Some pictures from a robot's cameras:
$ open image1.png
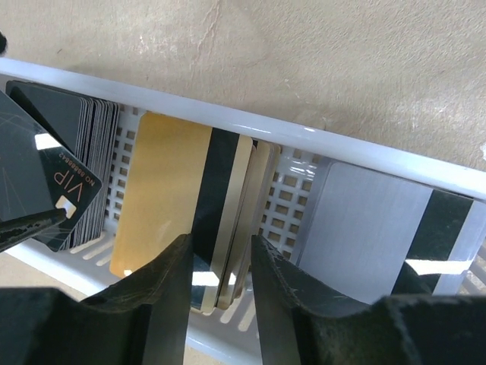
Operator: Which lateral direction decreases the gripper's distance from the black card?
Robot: Left
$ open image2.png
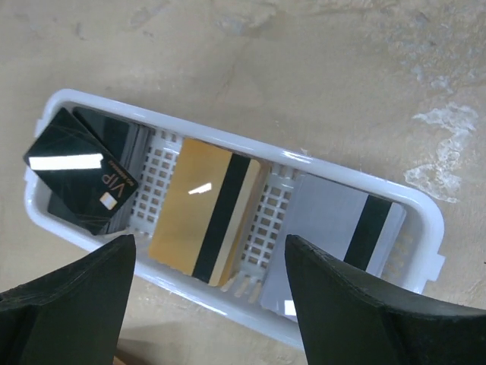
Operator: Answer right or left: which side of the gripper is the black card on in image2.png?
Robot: Left
